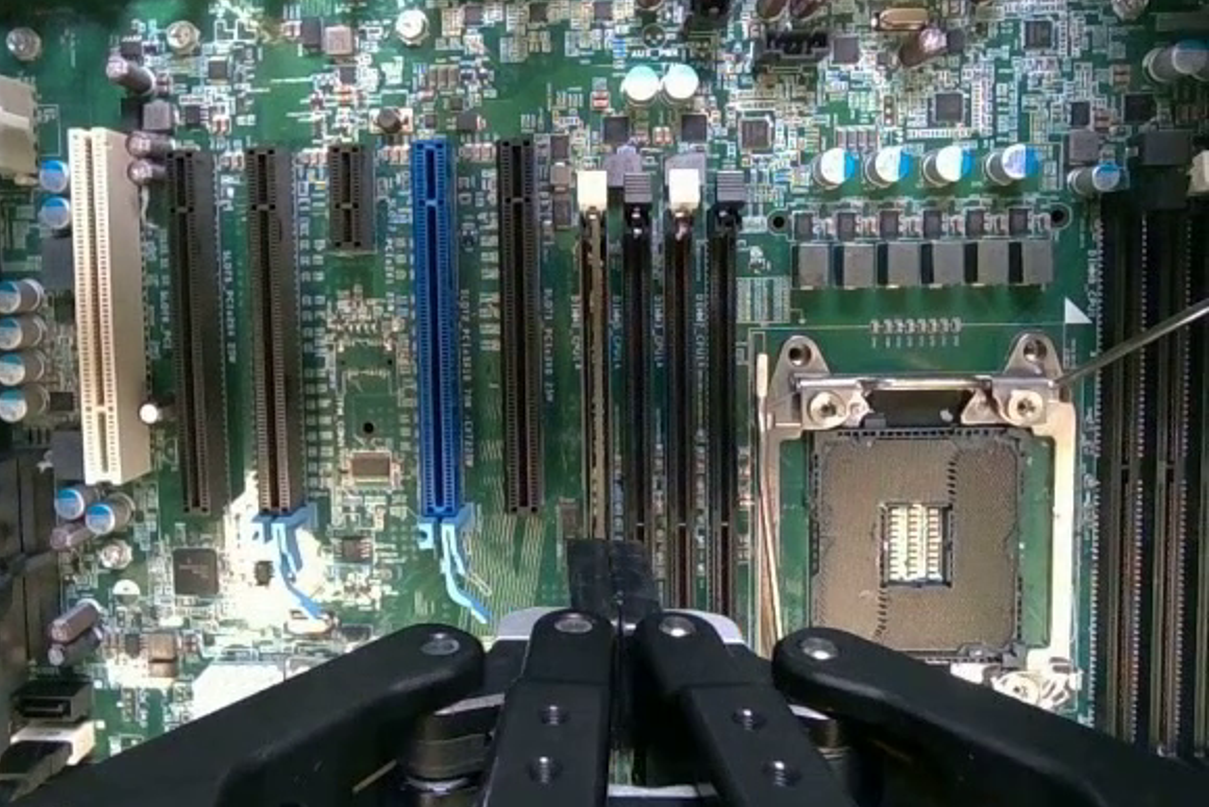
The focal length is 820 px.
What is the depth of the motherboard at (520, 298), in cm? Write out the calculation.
Actual size ≈ 26.5 cm
Endpoints: (30, 316), (1103, 277)
Size in pixels = √((1103 − 30)² + (316 − 277)²) = 1074 px
Distance from the camera = focal length × actual size ÷ size in pixels = 820 × 26.5 ÷ 1074 = 20.2 cm
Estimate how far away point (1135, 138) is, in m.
0.191
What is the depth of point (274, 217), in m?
0.196
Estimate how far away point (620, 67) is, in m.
0.197
